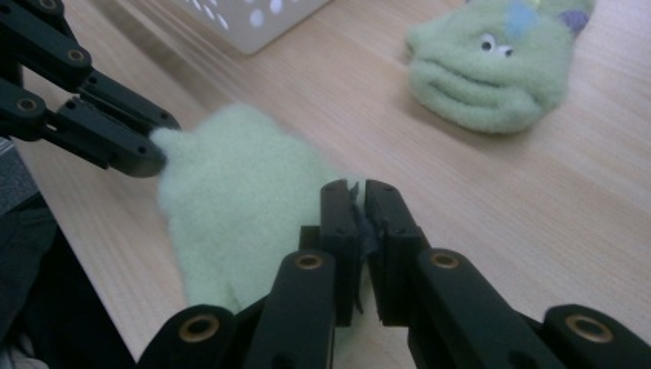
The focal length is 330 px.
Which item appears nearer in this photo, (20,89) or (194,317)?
(194,317)

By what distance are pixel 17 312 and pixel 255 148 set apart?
0.752 ft

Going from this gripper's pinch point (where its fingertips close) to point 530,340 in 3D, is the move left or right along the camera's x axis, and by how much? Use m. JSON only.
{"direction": "right", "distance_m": 0.022}

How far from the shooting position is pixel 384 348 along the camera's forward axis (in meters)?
0.123

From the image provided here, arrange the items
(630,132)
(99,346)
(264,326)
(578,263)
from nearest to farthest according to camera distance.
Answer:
(264,326)
(578,263)
(630,132)
(99,346)

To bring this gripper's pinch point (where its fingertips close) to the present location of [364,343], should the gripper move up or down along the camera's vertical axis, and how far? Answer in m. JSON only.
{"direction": "down", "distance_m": 0.051}

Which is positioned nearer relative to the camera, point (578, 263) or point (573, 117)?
point (578, 263)

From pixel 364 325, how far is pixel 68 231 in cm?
15.3

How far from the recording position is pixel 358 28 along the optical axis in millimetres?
212

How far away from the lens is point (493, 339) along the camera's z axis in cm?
4.9

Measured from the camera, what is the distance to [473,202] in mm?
149

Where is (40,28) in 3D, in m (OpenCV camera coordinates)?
(-0.111, -0.061, 0.129)

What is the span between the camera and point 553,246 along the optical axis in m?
0.136

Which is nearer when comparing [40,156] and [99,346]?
[40,156]

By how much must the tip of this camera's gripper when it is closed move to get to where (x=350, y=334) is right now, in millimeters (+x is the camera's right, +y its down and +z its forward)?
(1, 47, 7)

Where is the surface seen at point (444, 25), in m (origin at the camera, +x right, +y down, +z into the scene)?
(0.062, -0.082, 0.171)

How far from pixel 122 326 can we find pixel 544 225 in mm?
184

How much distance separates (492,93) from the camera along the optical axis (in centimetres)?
15.1

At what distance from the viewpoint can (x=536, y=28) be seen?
0.160m

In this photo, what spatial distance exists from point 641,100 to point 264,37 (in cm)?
20.3

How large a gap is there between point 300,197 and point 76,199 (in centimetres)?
14.0

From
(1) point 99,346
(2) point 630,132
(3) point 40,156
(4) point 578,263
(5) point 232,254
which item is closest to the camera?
(5) point 232,254

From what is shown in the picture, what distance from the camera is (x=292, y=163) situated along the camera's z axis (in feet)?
0.392

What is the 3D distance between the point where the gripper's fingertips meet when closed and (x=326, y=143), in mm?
67

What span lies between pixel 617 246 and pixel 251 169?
148 mm

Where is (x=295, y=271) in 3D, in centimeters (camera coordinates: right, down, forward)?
(-0.6, 1.7, 6.5)

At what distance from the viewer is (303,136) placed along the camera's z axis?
177 mm
